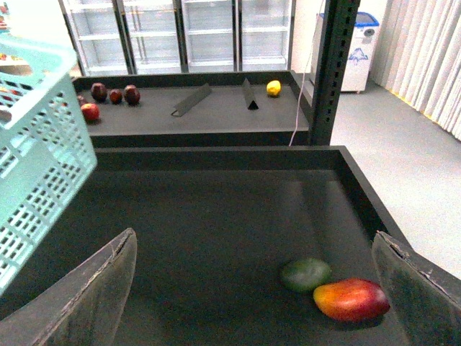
Operator: Which of the image's two halves, left or right, should you print if you want the part of the basket seen at (47, 153) out of the print?
Robot: Right.
Operator: Sweeping upward from the bottom border of the picture, would the green fruit seen at (303, 275) be reached after the yellow fruit seen at (274, 86)?
Robot: No.
Operator: Flicking between left and right images of a stereo camera here, which would appear to jump less: the green fruit seen at (303, 275) or the yellow fruit seen at (274, 86)?
Robot: The yellow fruit.
